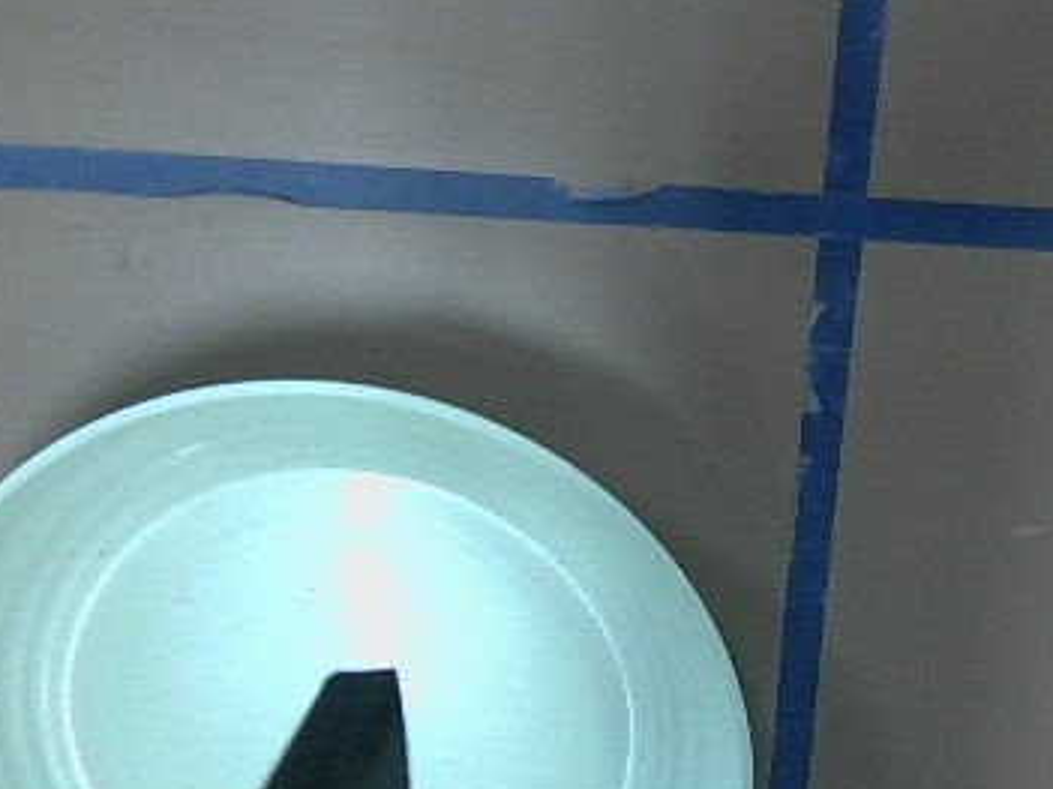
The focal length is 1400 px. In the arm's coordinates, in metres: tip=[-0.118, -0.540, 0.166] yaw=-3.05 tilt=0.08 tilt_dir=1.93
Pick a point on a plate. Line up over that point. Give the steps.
Plate: at (130, 625)
Going straight down, the gripper lands at: (774, 337)
Error right in the image ≈ -0.152 m
Error up in the image ≈ -0.066 m
Image right, in the arm's axes = (cos(yaw), sin(yaw)) = (cos(-3.05), sin(-3.05)) = (-0.996, -0.091)
Image up, in the arm's axes = (-sin(yaw), cos(yaw)) = (0.091, -0.996)
Move = error right · image right + error up · image up = -0.152 · (-0.996, -0.091) + (-0.066) · (0.091, -0.996) = (0.145, 0.080) m
Target = tip + move = (-0.118, -0.540) + (0.145, 0.080) = (0.027, -0.460) m
Length of the move = √(0.145² + 0.080²) = 0.166 m
Lined up before moving (within 0.02 m)? 0.166 ≥ 0.02, so no
